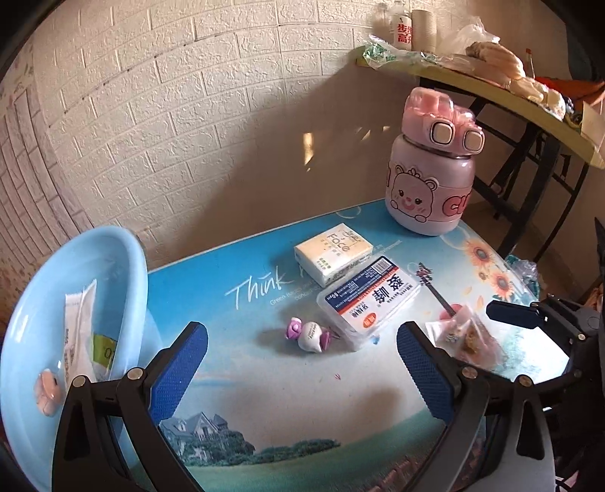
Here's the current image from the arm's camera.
Looking through the camera, the brick-pattern wall at (188, 113) is about 44 cm away.
The Euclidean distance from the purple-white candy at (310, 334) to the brick-pattern wall at (188, 113) measures 57 cm.
The camera is separated from the blue label at (358, 287) by 18 cm.
The range from the camera to the purple-white candy at (310, 334) is 16 cm.
Comparing how far the spot at (342, 217) and the spot at (222, 137) are from the camera, the nearer is the spot at (342, 217).
Straight-line distance, the spot at (475, 212) to the spot at (238, 92): 133 cm.
